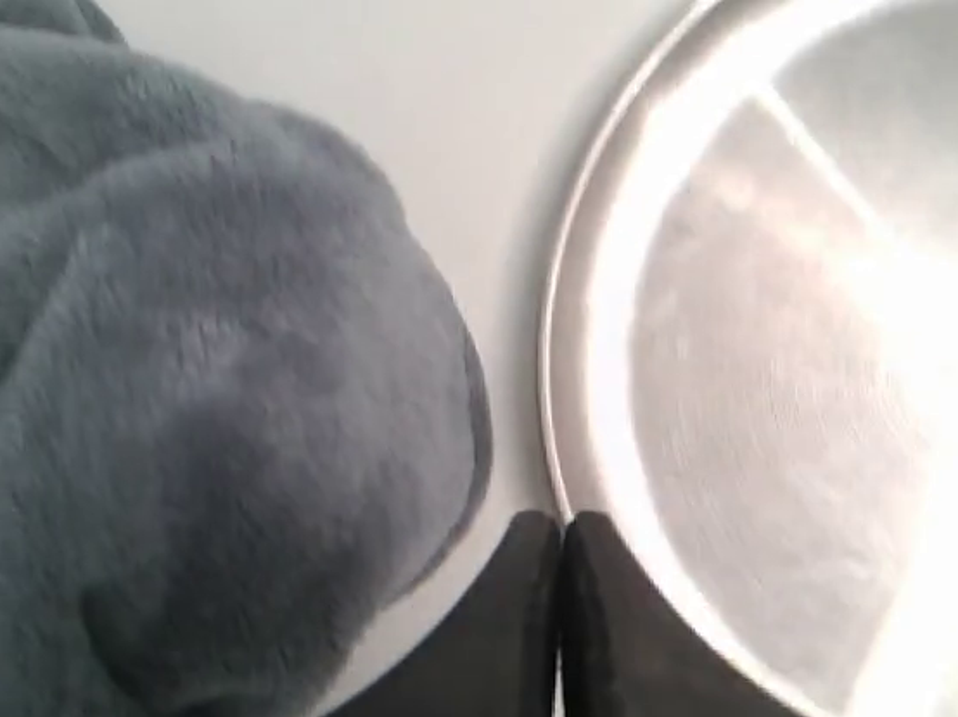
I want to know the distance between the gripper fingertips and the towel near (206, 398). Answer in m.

0.086 m, roughly.

